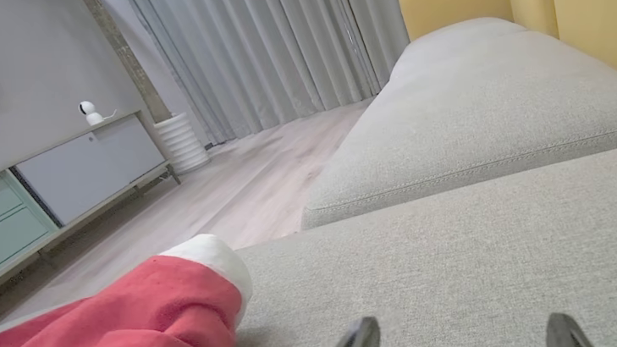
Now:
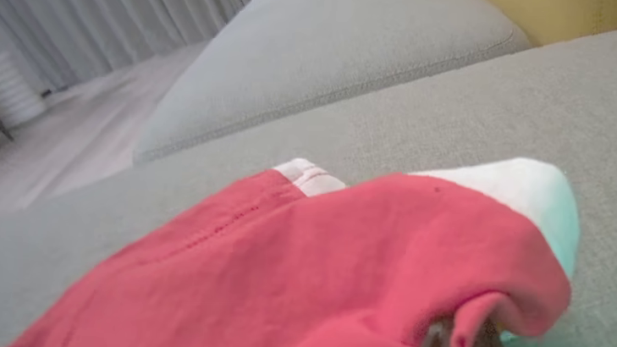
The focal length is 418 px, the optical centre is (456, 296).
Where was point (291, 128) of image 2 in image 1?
[473, 203]
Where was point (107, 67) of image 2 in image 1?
[259, 126]
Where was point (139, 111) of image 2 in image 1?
[284, 165]
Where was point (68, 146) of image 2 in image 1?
[224, 192]
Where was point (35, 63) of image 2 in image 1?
[204, 121]
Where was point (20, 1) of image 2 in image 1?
[198, 71]
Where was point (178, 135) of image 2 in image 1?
[345, 197]
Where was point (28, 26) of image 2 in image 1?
[202, 91]
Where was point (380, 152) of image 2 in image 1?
[577, 235]
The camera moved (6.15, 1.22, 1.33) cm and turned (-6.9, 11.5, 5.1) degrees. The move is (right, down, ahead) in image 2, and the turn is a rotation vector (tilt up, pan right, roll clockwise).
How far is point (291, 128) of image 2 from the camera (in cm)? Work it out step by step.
Match in image 1: (473, 203)
Lens distortion: small
With the camera's turn undone = (473, 203) rotated by (6.9, -11.5, -5.1) degrees = (376, 149)
Disparity in x = 376 - 291 = 85 px
Pixels from centre = 376 - 456 = -80 px
Depth = (focal length * move right - pixels from centre * move ahead) / disparity = (418 * 6.15 - (-80) * 1.33) / 85 = (2570.7 - (-106.4)) / 85 = 2677.1 / 85 = 31.5 cm
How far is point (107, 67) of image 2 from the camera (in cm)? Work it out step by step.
Match in image 1: (259, 126)
Lens distortion: too large to triangulate
Depth: about 297.1 cm
